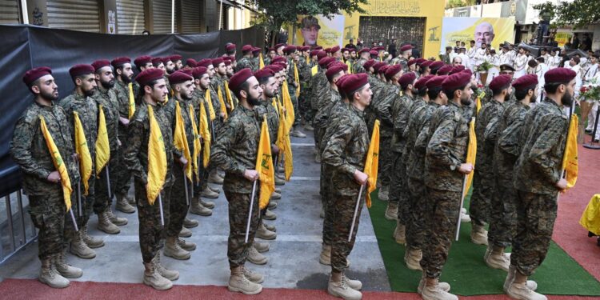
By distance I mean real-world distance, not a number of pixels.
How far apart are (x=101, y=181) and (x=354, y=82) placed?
330cm

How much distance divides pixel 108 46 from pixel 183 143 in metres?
3.17

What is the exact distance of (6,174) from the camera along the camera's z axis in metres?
4.93

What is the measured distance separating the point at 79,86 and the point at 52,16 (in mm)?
5244

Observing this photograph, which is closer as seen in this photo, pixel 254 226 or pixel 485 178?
pixel 254 226

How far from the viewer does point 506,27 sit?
82.6 ft

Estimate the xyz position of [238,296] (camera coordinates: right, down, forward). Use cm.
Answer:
(-58, 137, 462)

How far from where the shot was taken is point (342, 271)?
4.65 meters

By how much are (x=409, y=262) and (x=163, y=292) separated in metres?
2.56

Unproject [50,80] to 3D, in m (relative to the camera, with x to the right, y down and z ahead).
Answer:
(-2.31, -0.65, 4.59)

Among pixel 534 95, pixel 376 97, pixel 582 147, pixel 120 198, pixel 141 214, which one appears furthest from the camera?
pixel 582 147

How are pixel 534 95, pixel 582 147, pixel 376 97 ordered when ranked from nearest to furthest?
1. pixel 534 95
2. pixel 376 97
3. pixel 582 147

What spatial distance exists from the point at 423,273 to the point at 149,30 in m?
12.3

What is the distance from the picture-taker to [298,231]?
20.5 ft

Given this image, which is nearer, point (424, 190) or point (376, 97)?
point (424, 190)

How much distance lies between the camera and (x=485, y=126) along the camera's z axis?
6246 millimetres

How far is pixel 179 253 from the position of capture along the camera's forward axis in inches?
210

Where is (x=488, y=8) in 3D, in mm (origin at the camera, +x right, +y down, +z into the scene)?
(15328, -11521, 40188)

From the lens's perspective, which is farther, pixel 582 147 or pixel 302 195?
pixel 582 147

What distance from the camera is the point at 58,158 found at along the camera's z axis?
444cm

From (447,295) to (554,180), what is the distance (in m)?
1.40

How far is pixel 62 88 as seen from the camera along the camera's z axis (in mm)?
5996

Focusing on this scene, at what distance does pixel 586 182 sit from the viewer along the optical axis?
8.77 metres
